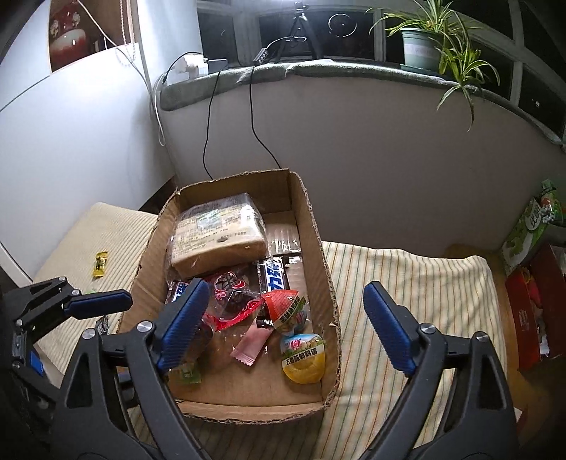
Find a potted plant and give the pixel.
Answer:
[422,46]

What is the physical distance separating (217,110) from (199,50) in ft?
1.490

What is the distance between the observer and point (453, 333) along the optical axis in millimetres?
147

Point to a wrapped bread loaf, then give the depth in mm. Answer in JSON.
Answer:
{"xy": [219, 235], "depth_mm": 223}

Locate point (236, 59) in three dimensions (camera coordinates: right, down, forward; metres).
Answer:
(-0.273, -0.930, 0.952)

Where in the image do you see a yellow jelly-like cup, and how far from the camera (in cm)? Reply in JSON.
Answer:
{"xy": [304, 357], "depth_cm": 14.2}

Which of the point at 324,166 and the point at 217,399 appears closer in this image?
the point at 217,399

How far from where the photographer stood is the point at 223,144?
1.828 ft

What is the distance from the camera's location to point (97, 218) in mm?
356

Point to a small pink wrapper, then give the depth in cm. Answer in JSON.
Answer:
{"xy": [249, 345], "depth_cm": 16.4}

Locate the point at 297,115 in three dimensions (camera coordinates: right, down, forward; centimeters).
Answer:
(2.9, -24.6, 45.0)

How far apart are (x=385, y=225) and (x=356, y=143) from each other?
0.838 feet

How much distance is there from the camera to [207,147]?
22.75 inches

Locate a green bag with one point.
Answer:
(531,226)

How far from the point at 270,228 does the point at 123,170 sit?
542 millimetres

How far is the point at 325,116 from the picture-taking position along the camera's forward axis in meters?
0.434

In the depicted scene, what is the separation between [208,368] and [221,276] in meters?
0.091

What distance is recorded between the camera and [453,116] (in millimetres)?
318

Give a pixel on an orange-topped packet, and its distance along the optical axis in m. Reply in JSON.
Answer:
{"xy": [284, 306], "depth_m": 0.164}

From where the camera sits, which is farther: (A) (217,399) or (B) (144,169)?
(B) (144,169)

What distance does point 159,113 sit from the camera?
0.548m

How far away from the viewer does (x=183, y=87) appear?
0.471 metres

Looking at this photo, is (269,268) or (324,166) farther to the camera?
(324,166)
